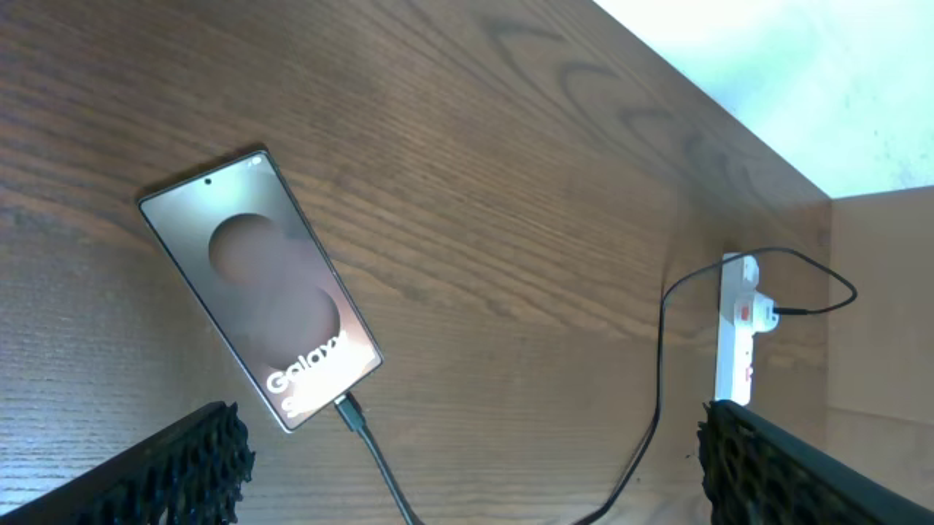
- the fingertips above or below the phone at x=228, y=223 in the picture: below
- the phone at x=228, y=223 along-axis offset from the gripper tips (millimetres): 189
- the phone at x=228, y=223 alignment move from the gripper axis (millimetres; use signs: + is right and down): (-143, 29)
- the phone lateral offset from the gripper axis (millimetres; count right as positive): -143
